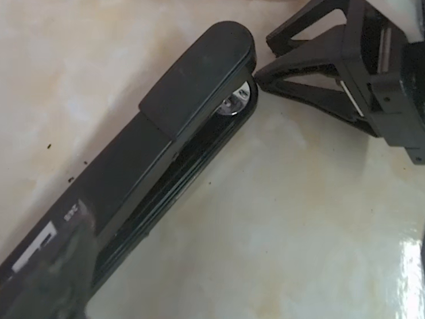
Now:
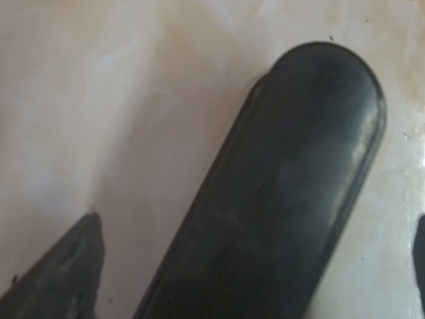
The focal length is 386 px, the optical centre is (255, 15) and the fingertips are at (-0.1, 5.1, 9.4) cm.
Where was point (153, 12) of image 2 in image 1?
[151, 31]
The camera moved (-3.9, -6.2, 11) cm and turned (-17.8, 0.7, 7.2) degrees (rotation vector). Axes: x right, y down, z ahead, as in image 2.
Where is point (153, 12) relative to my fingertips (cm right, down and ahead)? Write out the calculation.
Match in image 1: (151, 31)
Lens distortion: small
Without the rotation = (151, 31) rotated by (17.8, -0.7, -7.2) degrees = (138, -77)
Parallax in y = -77 − 12 = -89 px
Pixels from centre = -77 − 15 = -92 px
Depth = (focal length × move down − pixels from centre × move ahead) ÷ parallax = (386 × (-6.2) − (-92) × 11) ÷ (-89) = (-2393.2 − (-1012)) ÷ (-89) = -1381.2 ÷ (-89) = 15.5 cm
Right of the camera = (x − centre x) × depth ÷ focal length = (153 − 255) × 15.5 ÷ 386 = -4.1 cm
Down from the camera = (y − centre y) × depth ÷ focal length = (12 − 15) × 15.5 ÷ 386 = -0.1 cm
From the fingertips = (right, down, depth) − fingertips = (-4.1, -0.1, 15.5) − (-0.1, 5.1, 9.4) = (-4.0, -5.2, 6.1) cm
If I closed now, would that point be between the fingertips? no
